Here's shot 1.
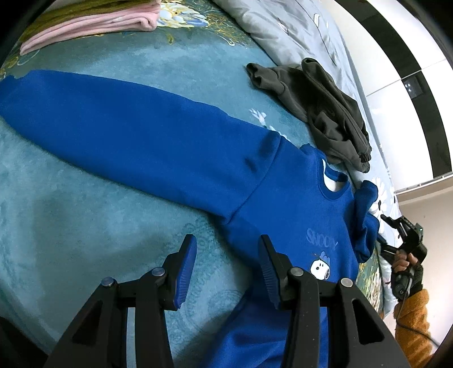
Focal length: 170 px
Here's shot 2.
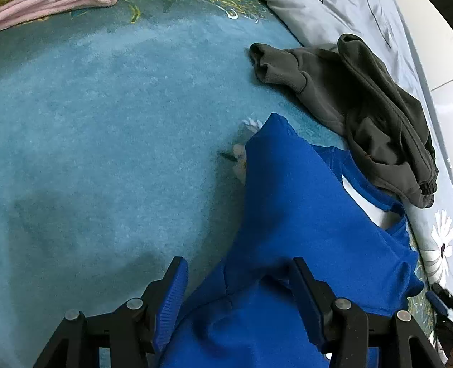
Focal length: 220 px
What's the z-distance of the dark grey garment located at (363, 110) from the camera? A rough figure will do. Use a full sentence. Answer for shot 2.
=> Seen from the camera, the dark grey garment located at (363, 110) lies at a depth of 10 in.
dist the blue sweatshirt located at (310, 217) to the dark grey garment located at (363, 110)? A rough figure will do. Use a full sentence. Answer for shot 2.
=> The distance separating the blue sweatshirt located at (310, 217) and the dark grey garment located at (363, 110) is roughly 9 in.
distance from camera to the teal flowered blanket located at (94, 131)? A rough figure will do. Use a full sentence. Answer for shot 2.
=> Seen from the camera, the teal flowered blanket located at (94, 131) lies at a depth of 6 in.
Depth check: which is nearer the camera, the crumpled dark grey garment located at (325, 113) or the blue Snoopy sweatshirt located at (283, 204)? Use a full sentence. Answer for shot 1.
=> For the crumpled dark grey garment located at (325, 113) versus the blue Snoopy sweatshirt located at (283, 204), closer to the camera is the blue Snoopy sweatshirt.
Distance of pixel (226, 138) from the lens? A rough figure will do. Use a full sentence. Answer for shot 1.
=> Measured from the camera, pixel (226, 138) is 7 in away.
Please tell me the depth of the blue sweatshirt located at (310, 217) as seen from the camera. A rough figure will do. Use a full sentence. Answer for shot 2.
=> The camera sees the blue sweatshirt located at (310, 217) at a depth of 6 in.
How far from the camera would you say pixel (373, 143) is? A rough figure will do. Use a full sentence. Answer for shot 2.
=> The photo places pixel (373, 143) at a depth of 10 in.
